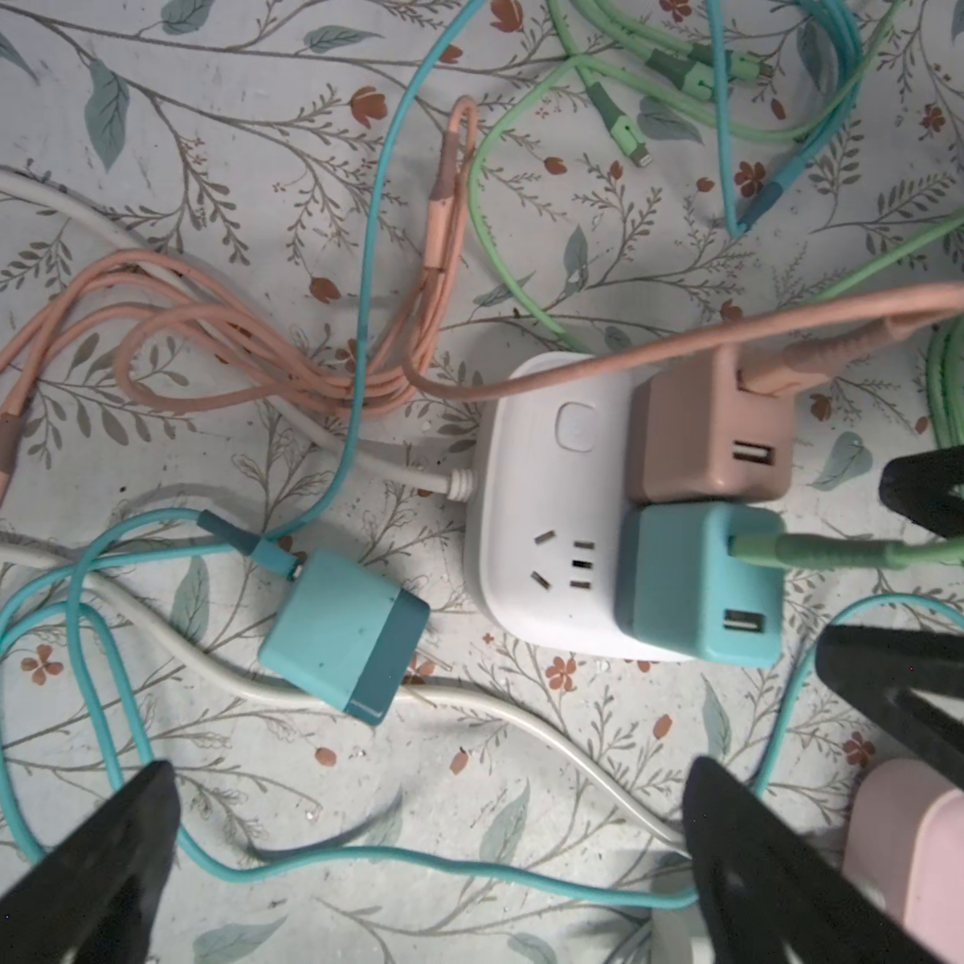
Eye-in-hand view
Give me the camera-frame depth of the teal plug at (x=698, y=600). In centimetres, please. Somewhere near 14.3 cm.
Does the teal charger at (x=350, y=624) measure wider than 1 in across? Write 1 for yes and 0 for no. 1
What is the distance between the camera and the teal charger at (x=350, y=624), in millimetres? Depth: 175 mm.
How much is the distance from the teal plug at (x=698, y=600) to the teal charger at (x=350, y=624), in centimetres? They're about 10.2 cm apart.
